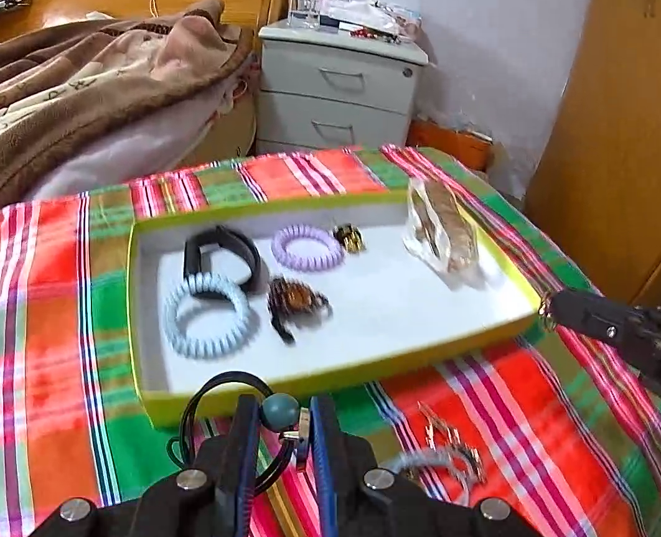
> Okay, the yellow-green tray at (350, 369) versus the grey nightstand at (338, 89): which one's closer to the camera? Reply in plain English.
The yellow-green tray is closest.
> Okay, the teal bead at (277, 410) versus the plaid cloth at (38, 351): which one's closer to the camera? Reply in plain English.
The teal bead is closest.
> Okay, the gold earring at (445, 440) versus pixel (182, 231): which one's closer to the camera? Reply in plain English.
The gold earring at (445, 440) is closest.
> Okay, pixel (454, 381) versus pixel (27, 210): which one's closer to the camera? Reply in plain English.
Pixel (454, 381) is closest.
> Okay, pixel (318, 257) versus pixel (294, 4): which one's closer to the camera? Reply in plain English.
Pixel (318, 257) is closest.
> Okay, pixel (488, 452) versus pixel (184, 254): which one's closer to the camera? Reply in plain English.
Pixel (488, 452) is closest.
